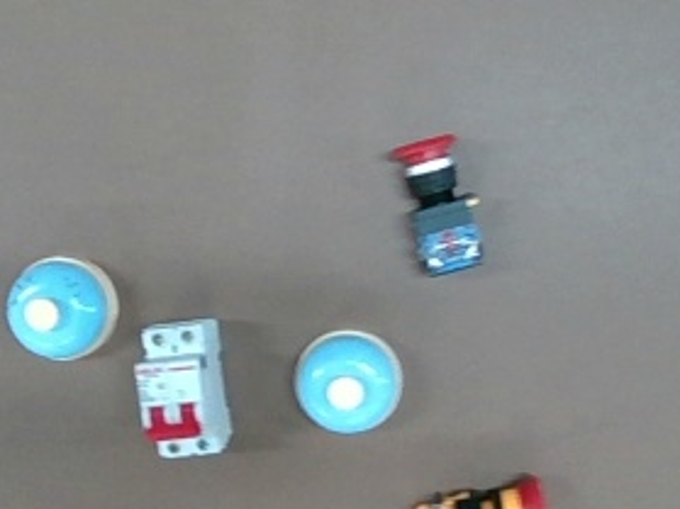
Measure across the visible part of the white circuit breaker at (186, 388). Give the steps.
Real span ≈ 4.9 cm
Opposite edges: (137, 395), (222, 384)
Span in the image = √((222 − 137)² + (395 − 384)²) = 86 px
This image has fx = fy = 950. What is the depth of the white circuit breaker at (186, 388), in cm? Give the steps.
Distance = focal length × real span / span in the image = 950 × 4.9 / 86 = 54.1 cm
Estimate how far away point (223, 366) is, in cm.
59.1
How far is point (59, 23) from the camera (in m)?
0.571
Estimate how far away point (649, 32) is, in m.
0.550
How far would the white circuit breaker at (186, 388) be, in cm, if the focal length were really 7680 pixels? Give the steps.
Distance = focal length × real span / span in the image = 7680 × 4.9 / 86 = 437.6 cm
